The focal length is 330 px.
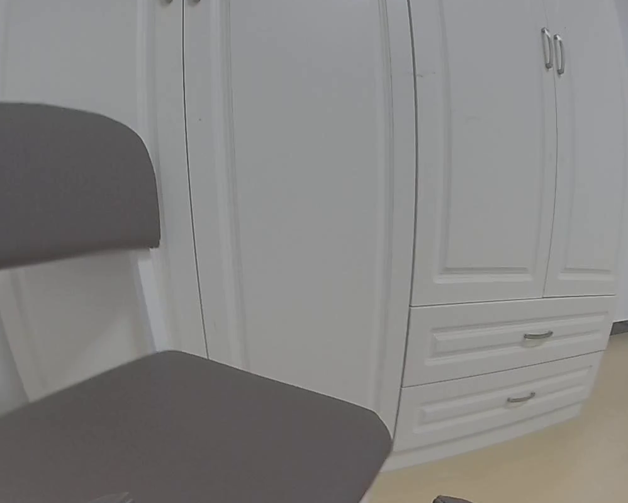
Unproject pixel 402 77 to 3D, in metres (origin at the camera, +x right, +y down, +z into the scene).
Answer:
(0.162, -0.324, 0.585)

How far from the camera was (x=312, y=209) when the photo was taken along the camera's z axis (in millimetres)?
572

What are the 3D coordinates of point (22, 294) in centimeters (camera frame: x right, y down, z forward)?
(-51.8, 4.4, 45.0)

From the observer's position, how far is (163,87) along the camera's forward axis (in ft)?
1.608

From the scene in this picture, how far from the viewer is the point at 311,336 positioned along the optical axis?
59.7 cm

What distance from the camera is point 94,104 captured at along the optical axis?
463 millimetres

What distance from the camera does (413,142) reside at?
60.4 cm

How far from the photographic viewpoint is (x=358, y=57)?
1.845 ft

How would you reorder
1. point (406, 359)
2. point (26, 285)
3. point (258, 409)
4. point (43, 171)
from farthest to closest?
point (406, 359) → point (26, 285) → point (43, 171) → point (258, 409)

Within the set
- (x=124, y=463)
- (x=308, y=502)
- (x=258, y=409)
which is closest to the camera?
(x=308, y=502)

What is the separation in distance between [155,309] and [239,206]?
0.704 ft

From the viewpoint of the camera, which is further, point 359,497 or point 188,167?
point 188,167

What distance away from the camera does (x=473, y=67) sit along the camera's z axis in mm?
619

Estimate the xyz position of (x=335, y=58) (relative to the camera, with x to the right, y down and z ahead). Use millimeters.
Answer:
(42, -338, 553)

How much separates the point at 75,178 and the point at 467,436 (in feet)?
3.319

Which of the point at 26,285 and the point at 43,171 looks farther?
the point at 26,285

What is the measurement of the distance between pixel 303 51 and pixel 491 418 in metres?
0.938

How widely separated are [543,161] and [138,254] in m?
0.853

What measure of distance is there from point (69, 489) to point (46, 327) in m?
0.428

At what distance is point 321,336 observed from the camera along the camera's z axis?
0.602 m

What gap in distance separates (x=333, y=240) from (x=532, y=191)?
19.29 inches

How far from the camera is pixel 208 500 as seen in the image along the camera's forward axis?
0.560ft
